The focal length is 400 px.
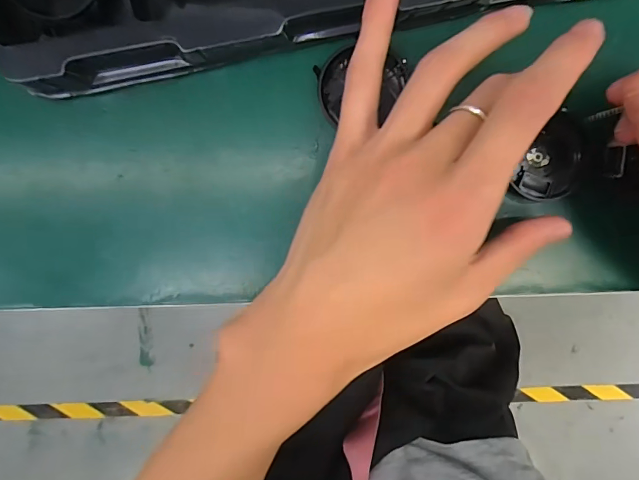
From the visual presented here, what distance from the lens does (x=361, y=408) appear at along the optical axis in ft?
1.288

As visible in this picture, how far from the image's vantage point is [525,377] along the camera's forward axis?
1013 millimetres

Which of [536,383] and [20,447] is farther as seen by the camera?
[20,447]

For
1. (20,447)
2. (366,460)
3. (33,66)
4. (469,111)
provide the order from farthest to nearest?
(20,447) → (366,460) → (33,66) → (469,111)

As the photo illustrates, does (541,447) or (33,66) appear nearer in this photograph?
(33,66)

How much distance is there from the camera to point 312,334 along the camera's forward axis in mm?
169

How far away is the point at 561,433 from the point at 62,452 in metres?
1.379

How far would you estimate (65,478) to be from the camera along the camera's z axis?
4.233 feet

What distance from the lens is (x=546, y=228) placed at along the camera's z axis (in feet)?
0.573

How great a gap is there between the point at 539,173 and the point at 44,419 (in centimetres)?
133.3

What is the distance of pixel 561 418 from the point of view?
1.028 metres

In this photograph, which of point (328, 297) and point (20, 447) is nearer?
point (328, 297)

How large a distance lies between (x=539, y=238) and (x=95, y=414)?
1281 mm

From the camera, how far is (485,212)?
13.9 centimetres

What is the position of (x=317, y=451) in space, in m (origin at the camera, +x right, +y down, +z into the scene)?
(0.001, 0.189, 0.372)

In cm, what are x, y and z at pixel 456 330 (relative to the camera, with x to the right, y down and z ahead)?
(12.2, 7.9, 34.5)

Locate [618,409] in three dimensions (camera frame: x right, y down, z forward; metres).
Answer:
(0.781, 0.440, 0.993)

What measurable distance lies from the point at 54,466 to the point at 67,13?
1.449 m

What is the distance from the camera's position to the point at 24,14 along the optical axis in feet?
0.624

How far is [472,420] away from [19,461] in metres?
1.339

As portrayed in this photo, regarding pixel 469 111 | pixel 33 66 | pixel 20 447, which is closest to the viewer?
pixel 469 111

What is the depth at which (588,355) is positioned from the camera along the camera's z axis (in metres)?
0.977

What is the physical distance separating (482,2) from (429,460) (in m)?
0.376
